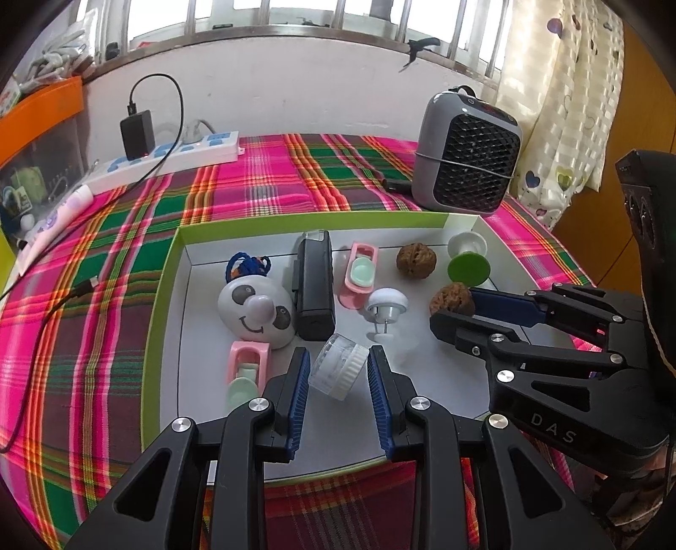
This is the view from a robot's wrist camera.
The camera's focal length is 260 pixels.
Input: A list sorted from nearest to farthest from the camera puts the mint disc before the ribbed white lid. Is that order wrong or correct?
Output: Wrong
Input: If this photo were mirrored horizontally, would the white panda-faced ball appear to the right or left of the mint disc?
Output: Right
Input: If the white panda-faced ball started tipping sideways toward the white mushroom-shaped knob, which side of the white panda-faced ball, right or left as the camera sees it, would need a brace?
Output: Right
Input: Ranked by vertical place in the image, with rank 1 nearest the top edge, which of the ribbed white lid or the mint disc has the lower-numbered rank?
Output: The mint disc
